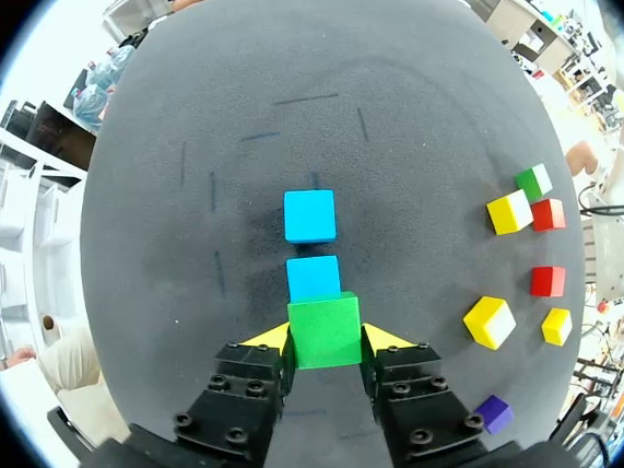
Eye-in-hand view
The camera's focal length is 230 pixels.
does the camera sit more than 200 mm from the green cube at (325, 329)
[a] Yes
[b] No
[b]
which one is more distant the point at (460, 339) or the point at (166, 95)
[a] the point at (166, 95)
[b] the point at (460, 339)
[a]
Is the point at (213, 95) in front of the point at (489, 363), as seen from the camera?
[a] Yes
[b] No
[b]
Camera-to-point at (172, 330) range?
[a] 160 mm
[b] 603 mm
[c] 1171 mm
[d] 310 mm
[a]
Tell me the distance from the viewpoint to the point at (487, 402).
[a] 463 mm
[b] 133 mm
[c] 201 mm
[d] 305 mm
[b]
